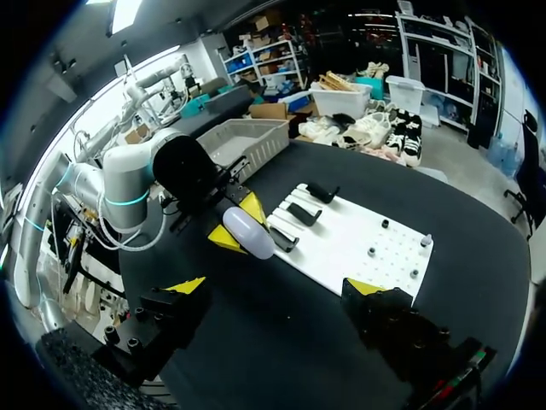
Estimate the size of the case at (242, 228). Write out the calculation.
Actual span ≈ 5.6 cm
Opposite edges: (224, 213), (272, 254)
Apparent span = √((272 - 224)² + (254 - 213)²) = 63 px
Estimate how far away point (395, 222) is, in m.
0.266
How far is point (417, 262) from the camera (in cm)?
21.0
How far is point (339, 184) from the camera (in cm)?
37.0
